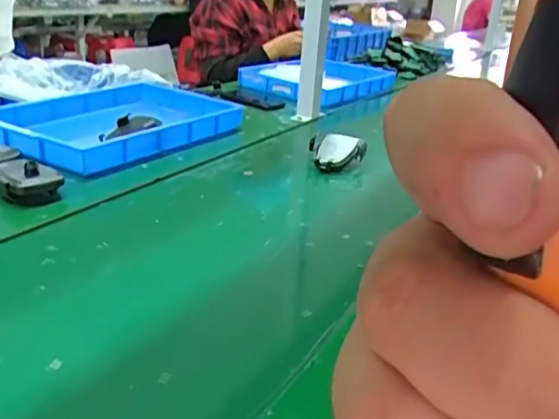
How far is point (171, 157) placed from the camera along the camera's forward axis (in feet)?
3.014

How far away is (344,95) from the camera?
129.9 centimetres

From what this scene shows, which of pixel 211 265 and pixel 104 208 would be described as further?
pixel 104 208

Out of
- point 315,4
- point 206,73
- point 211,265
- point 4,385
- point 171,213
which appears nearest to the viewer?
point 4,385

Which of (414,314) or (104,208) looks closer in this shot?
(414,314)

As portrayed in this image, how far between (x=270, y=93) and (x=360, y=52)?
0.505 meters

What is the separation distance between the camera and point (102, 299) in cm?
53.7

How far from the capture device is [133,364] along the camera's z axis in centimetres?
45.5

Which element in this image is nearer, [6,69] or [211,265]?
[211,265]

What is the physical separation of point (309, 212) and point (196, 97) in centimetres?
43.6

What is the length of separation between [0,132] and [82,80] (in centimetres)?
65.5

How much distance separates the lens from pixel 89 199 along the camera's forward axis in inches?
30.04

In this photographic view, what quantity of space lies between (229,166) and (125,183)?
0.170 meters

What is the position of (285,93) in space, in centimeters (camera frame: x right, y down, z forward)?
(1.4, -25.8, 126.9)

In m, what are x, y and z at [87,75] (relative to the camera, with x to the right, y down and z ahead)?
(-0.503, -0.351, 1.484)

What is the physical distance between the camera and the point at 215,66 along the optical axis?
5.006 feet

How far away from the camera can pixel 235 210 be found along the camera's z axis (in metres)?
0.759

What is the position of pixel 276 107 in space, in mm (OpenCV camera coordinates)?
(-6, -222, 1238)

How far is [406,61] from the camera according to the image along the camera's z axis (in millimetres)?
1592

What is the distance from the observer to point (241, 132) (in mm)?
1089

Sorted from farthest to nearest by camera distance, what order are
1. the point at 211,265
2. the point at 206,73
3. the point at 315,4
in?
the point at 206,73 → the point at 315,4 → the point at 211,265

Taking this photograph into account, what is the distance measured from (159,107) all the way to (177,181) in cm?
35.6

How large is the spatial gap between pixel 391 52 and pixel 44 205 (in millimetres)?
1163
